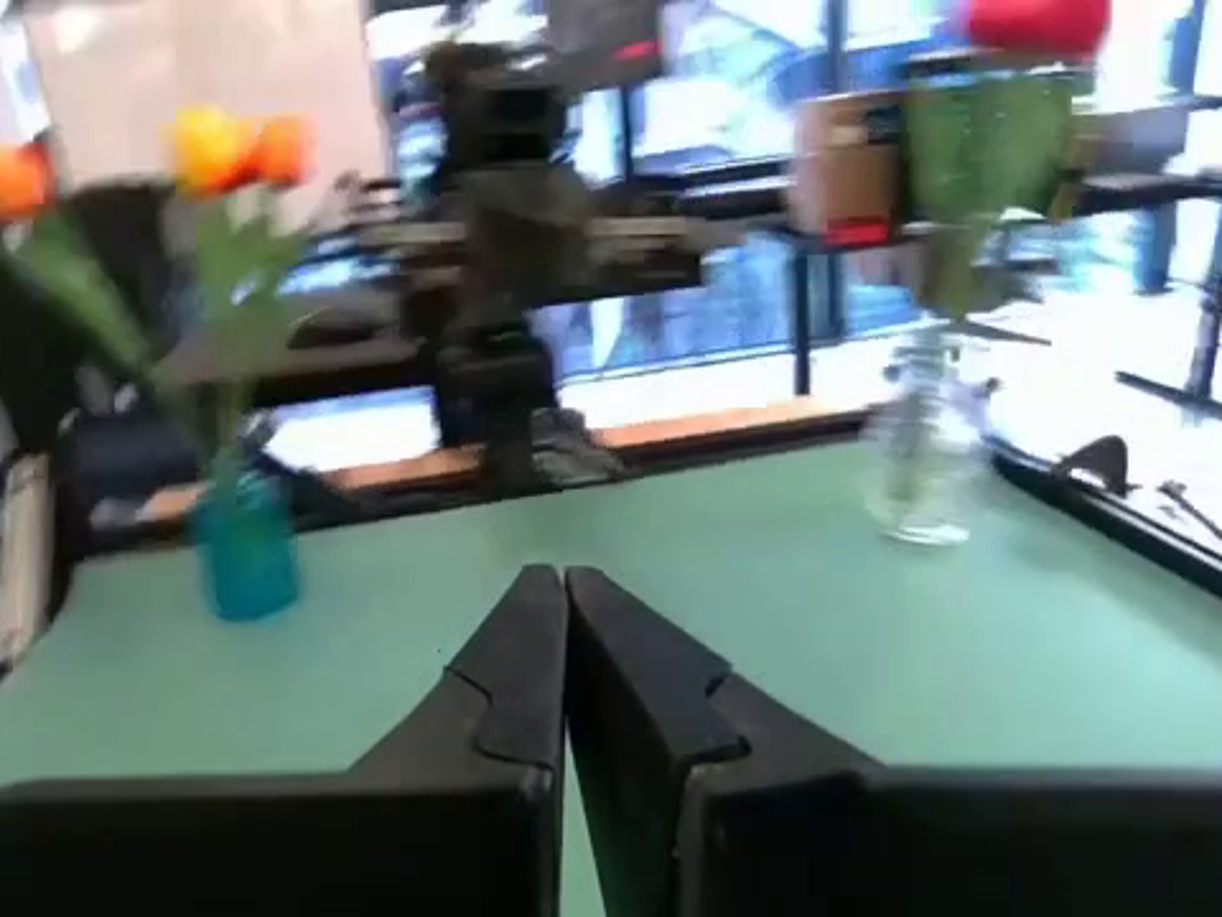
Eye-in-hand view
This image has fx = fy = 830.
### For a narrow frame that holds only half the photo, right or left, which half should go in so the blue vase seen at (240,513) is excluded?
right

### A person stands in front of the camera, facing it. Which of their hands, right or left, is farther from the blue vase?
left

